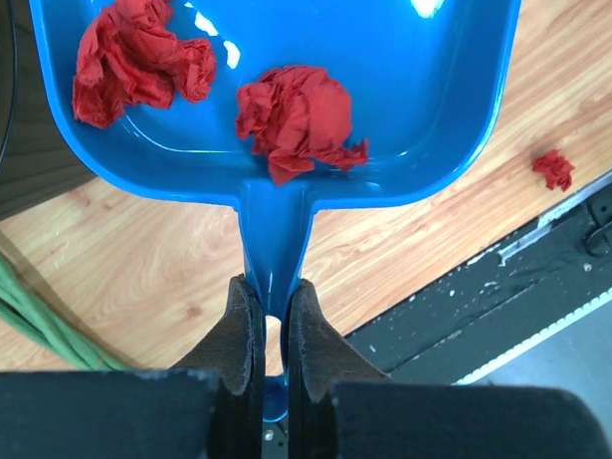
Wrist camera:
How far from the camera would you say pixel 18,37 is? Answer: 166 mm.
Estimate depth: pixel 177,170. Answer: 124 mm.
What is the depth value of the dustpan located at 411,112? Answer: 131 mm.
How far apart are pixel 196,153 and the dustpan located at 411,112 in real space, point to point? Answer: 66 mm.
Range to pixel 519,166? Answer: 459 mm.
